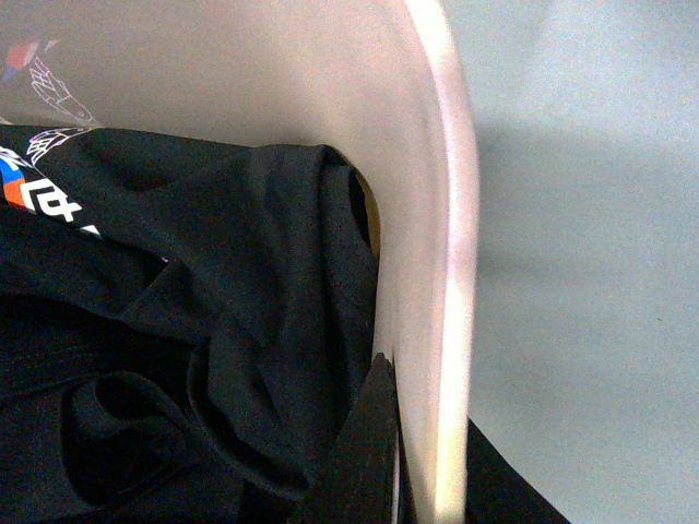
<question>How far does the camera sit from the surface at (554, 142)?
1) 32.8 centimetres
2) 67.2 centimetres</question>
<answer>1) 32.8 centimetres</answer>
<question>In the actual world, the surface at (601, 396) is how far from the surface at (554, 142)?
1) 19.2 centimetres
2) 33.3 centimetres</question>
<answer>1) 19.2 centimetres</answer>
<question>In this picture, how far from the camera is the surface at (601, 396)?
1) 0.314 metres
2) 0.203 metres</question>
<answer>1) 0.314 metres</answer>
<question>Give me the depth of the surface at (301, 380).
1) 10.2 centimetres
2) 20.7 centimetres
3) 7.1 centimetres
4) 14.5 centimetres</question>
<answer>4) 14.5 centimetres</answer>
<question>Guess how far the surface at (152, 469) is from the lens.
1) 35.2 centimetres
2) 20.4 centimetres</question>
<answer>2) 20.4 centimetres</answer>
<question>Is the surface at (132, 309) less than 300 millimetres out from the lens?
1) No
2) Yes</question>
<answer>2) Yes</answer>
